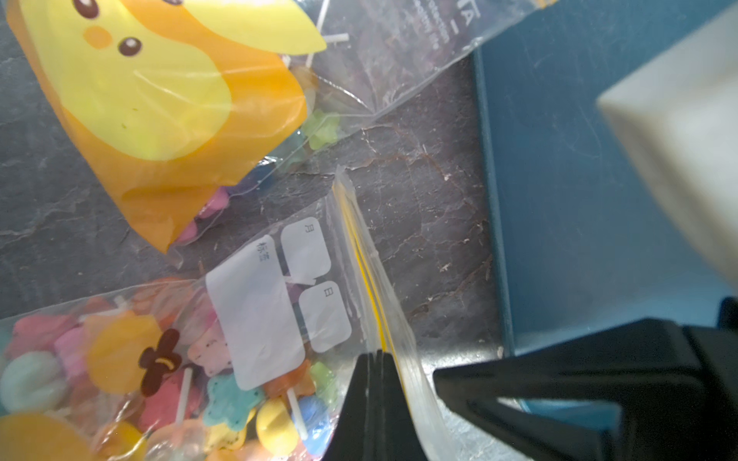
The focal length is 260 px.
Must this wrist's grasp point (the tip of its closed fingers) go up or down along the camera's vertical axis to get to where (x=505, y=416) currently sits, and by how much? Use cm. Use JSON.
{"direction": "down", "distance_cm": 2.1}

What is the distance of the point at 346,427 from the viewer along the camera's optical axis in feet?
0.206

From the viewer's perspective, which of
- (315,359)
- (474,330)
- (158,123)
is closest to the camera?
(158,123)

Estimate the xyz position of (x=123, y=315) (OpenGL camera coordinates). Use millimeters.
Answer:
(-104, -36, -107)

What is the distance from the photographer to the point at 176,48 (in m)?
0.093

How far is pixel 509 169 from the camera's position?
0.146 metres

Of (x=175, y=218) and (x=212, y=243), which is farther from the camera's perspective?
(x=212, y=243)

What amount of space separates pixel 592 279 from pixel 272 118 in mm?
187

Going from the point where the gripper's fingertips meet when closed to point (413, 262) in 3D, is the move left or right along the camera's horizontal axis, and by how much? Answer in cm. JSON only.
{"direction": "right", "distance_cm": 2.2}

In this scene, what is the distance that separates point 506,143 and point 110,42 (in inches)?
7.01

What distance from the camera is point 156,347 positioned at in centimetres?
10.4

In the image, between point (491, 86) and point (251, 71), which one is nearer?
point (251, 71)

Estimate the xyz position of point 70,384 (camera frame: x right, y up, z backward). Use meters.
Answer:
(-0.115, -0.057, -0.098)

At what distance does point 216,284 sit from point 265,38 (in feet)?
0.309

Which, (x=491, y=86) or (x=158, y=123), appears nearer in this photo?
(x=158, y=123)

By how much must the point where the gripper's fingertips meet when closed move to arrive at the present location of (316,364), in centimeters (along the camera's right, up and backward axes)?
(-2.7, -1.2, -2.6)

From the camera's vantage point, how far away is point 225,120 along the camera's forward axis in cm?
10.1

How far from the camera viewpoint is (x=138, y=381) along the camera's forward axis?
10.2 cm

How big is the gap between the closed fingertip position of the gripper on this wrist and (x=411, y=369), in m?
0.055

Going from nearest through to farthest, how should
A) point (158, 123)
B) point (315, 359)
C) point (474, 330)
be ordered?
point (158, 123) → point (315, 359) → point (474, 330)

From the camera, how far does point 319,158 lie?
5.48 inches

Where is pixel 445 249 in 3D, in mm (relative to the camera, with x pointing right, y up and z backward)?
(40, -13, -144)

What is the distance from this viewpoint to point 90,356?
10.0 cm

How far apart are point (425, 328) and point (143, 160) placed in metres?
0.147

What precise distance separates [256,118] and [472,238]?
0.397 feet

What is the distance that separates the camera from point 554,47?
0.495 feet

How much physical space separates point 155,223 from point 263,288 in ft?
0.169
